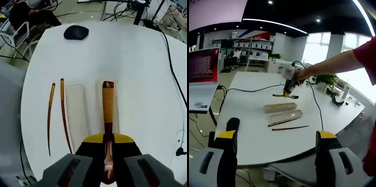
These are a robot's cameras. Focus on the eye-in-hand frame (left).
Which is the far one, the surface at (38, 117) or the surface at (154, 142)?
the surface at (38, 117)
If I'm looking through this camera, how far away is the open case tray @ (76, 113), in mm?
229 millimetres or so.
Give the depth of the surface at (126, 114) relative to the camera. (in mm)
The depth is 216 millimetres.
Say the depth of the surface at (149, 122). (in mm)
I'd say 203 millimetres.
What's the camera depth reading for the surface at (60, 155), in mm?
212 millimetres or so.
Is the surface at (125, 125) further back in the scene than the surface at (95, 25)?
nope
